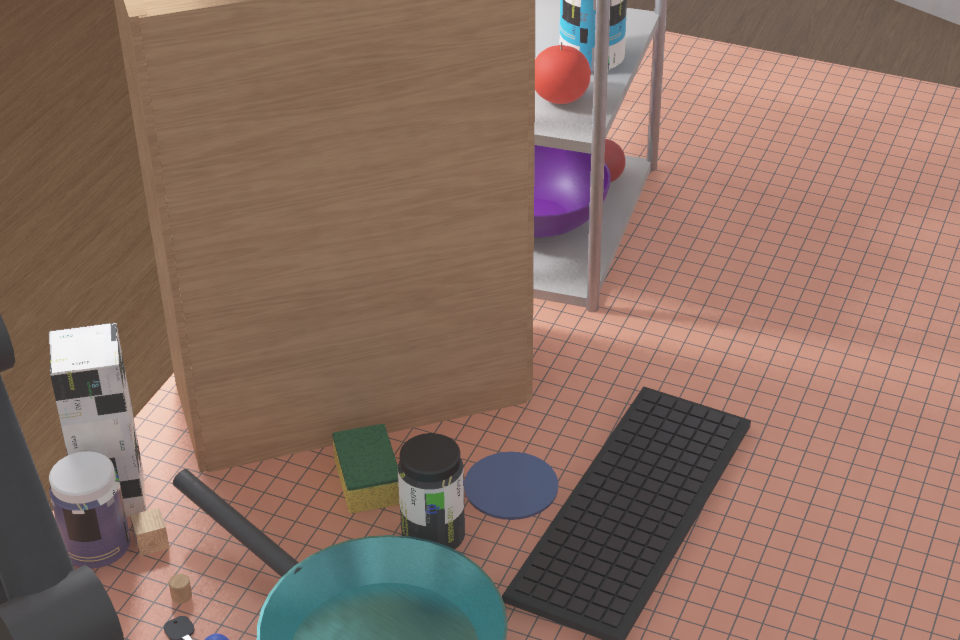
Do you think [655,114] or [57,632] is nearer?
[57,632]

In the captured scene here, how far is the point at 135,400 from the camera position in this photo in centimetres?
329.8

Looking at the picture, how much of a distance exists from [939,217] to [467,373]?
721mm

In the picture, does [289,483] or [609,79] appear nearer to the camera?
[289,483]

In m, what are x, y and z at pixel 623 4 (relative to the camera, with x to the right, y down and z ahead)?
(0.169, -0.372, 2.048)

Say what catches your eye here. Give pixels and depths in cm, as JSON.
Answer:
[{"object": "keyboard", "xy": [627, 515], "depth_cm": 181.1}, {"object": "jar", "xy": [89, 509], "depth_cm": 172.7}]

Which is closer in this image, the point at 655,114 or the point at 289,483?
the point at 289,483

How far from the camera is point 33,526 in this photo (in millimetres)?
1117

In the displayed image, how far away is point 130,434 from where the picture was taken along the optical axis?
1.77 m

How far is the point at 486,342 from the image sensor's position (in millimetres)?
1905

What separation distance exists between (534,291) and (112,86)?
7.735 ft

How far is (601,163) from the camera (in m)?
1.98

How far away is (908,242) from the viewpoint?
87.09 inches

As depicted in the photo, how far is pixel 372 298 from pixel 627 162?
635mm

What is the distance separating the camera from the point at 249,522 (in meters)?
1.75

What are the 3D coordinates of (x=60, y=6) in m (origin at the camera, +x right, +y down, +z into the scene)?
(-1.096, -0.819, 4.535)

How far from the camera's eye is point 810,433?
193.2 centimetres

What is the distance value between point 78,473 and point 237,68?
1.459 ft
